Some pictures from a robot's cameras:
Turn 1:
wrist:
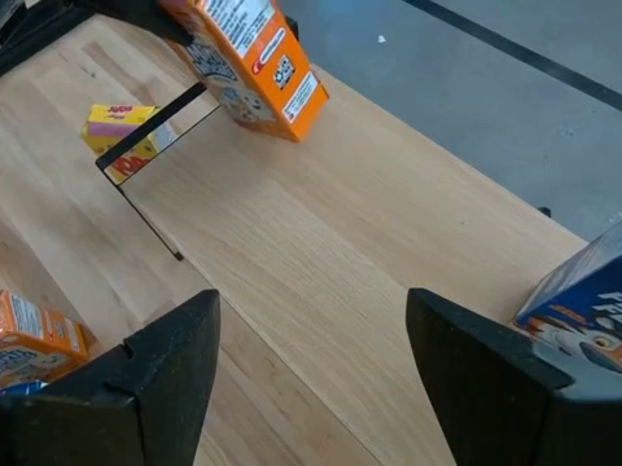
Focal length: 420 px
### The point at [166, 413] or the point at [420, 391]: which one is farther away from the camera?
The point at [420, 391].

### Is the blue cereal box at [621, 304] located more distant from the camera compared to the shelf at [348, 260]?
No.

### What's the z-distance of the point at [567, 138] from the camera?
61.1 in.

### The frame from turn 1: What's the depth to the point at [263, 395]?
15.5 in.

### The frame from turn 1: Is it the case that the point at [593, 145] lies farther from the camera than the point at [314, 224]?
Yes.

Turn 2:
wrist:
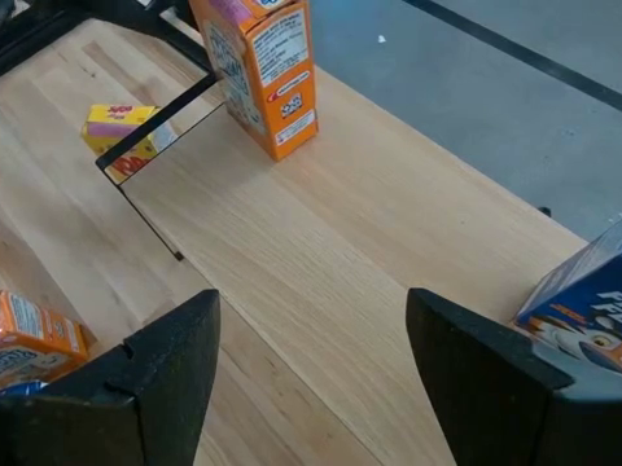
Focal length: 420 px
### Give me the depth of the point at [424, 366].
3.8 in.

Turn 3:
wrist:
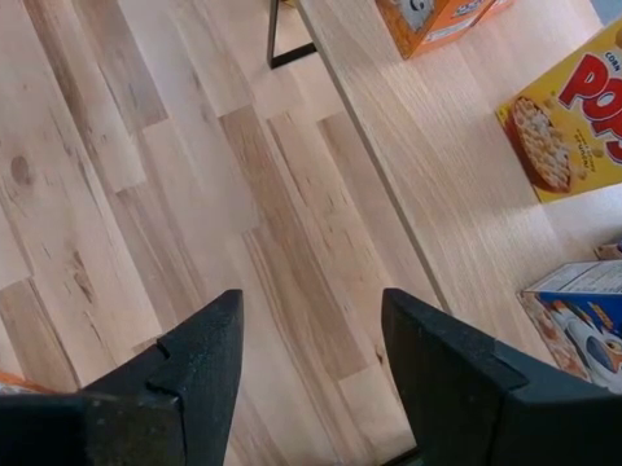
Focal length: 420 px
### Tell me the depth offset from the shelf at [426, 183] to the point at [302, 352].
4.7 in.

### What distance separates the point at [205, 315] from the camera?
3.4 in.

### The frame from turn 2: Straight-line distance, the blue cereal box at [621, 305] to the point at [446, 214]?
5.4 in.

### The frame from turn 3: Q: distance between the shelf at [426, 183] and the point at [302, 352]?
8.2 in.

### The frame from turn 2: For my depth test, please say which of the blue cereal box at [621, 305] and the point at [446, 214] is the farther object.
The point at [446, 214].

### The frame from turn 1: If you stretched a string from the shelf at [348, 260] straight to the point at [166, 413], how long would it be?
9.1 in.

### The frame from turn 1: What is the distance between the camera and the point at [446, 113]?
64.2 in.

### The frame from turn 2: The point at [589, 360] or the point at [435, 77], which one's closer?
The point at [589, 360].

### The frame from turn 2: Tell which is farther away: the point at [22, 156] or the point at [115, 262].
The point at [22, 156].

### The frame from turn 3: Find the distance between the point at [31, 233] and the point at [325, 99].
12.7 in.

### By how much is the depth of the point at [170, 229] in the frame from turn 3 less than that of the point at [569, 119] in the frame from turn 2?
46.7 in.

